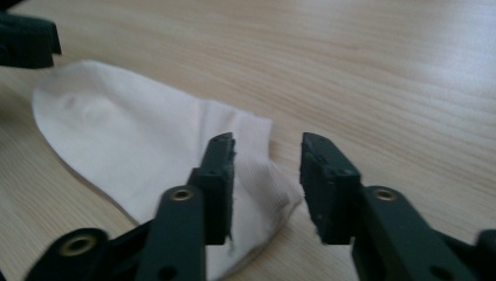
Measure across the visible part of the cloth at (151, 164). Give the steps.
Physical size ≈ 8.8 cm
Opposite edges: (120, 204), (205, 99)
Apparent size = √((205 - 120)² + (204 - 99)²) = 135 px
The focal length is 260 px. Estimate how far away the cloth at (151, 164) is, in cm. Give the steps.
Distance = focal length × physical size / apparent size = 260 × 8.8 / 135 = 16.9 cm
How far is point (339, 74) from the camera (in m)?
0.186
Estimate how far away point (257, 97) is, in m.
0.186
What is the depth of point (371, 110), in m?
0.163
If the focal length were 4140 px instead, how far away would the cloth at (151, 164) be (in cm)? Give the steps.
Distance = focal length × physical size / apparent size = 4140 × 8.8 / 135 = 269.9 cm
